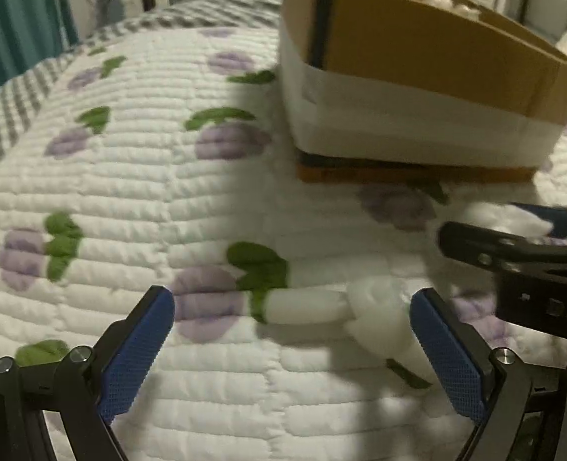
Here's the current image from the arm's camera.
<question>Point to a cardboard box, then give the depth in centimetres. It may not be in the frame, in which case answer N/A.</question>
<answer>[434, 69], 11.6 cm</answer>
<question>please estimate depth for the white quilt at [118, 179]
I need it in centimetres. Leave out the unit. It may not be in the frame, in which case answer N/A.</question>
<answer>17.9</answer>
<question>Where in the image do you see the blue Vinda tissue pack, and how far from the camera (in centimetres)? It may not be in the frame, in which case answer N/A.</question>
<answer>N/A</answer>
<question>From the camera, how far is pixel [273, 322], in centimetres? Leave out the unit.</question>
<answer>14.0</answer>
